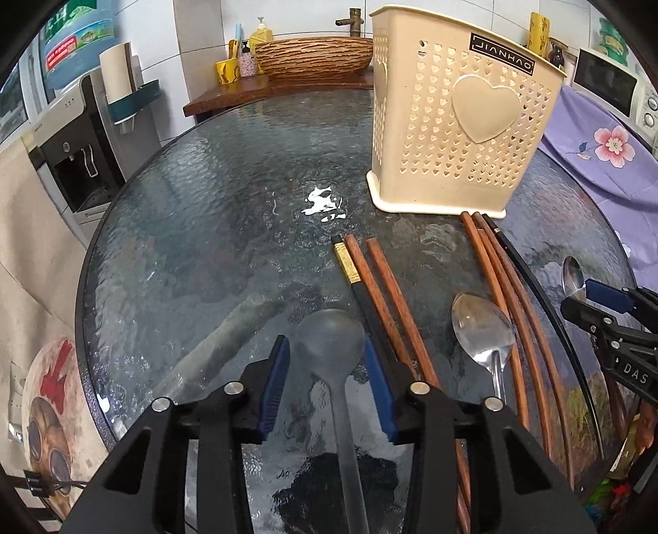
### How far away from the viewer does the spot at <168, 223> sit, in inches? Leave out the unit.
7.7

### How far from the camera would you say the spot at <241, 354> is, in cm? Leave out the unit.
12.8

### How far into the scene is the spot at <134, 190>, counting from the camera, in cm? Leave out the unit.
24.3

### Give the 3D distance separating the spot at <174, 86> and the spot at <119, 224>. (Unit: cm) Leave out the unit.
66.9

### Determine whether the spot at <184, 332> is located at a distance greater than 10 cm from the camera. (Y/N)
Y

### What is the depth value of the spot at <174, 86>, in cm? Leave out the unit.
50.7

